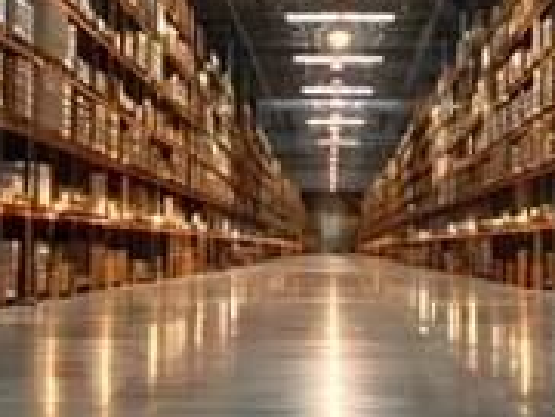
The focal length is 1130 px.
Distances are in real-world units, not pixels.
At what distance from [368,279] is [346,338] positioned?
15440mm

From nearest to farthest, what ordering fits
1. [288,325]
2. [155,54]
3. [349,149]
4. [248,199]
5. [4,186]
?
[288,325]
[4,186]
[155,54]
[248,199]
[349,149]

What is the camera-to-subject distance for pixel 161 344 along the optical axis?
8205mm

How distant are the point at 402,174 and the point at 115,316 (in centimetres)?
3535

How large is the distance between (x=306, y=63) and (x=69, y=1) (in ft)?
80.6

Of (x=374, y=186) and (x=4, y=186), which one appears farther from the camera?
(x=374, y=186)

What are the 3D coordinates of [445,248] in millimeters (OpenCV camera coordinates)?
(5084, 1187, 34140)

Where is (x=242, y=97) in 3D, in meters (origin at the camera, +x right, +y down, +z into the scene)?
(-1.27, -4.09, 41.54)

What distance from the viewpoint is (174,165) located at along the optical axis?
25.7m

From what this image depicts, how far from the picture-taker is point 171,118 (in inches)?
1012

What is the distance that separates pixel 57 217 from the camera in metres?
15.7

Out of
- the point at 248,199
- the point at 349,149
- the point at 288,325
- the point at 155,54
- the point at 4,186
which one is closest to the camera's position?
the point at 288,325

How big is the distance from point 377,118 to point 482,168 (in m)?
27.4

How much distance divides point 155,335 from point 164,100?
15.8 meters

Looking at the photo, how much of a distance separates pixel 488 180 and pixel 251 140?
63.6 feet

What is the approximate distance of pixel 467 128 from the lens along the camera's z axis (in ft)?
92.1

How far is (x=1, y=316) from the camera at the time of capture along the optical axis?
11.6 metres

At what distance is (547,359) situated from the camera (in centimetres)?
706

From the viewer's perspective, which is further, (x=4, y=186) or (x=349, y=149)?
(x=349, y=149)

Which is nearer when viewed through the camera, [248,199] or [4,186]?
[4,186]

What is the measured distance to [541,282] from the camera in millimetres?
19826

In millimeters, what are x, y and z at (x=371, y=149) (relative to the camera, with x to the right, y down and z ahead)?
(5370, -3346, 64009)

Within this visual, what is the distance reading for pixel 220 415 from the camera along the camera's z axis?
4.84 m
